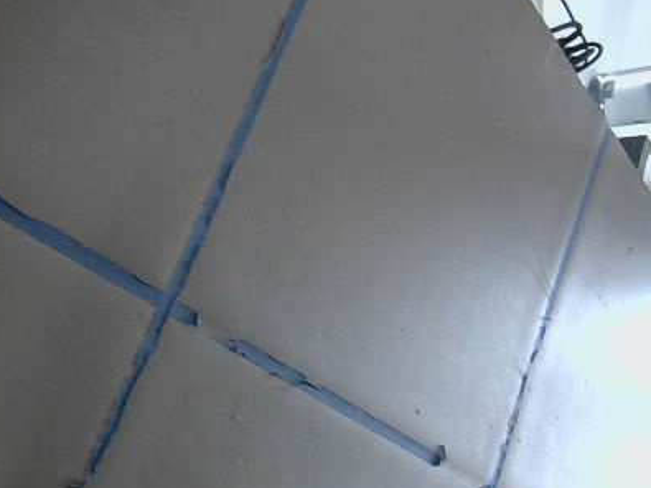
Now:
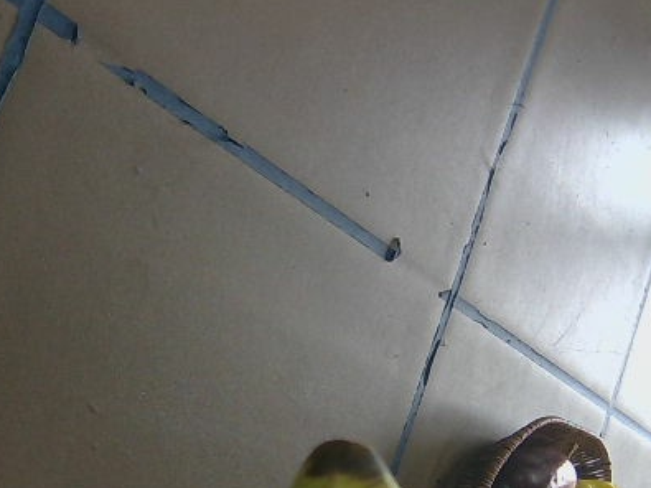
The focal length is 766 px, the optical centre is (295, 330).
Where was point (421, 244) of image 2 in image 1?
[463, 448]
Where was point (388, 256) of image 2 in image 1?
[434, 462]
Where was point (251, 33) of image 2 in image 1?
[327, 296]
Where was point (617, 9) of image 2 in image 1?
[633, 223]
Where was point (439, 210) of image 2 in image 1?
[478, 417]
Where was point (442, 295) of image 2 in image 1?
out of view
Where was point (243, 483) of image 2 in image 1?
out of view
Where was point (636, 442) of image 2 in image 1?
out of view
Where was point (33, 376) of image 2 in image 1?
out of view
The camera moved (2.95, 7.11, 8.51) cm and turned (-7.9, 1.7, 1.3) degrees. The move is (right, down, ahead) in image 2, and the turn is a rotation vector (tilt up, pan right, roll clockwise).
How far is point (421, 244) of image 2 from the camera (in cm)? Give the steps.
In image 1: (463, 448)
Lens distortion: small
Corrected for the turn = (463, 448) rotated by (7.9, -1.7, -1.3) degrees = (439, 338)
Disparity in y = 338 − 244 = 94 px
Pixels from centre = 338 − 330 = 8 px
Depth = (focal length × move down − pixels from centre × move ahead) ÷ disparity = (766 × 7.11 − 8 × 8.51) ÷ 94 = (5446.26 − 68.08) ÷ 94 = 5378.18 ÷ 94 = 57.2 cm
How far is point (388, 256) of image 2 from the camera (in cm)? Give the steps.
In image 1: (434, 462)
Lens distortion: small
Corrected for the turn = (434, 462) rotated by (7.9, -1.7, -1.3) degrees = (411, 352)
Disparity in y = 352 − 256 = 96 px
Pixels from centre = 352 − 330 = 22 px
Depth = (focal length × move down − pixels from centre × move ahead) ÷ disparity = (766 × 7.11 − 22 × 8.51) ÷ 96 = (5446.26 − 187.22) ÷ 96 = 5259.04 ÷ 96 = 54.8 cm
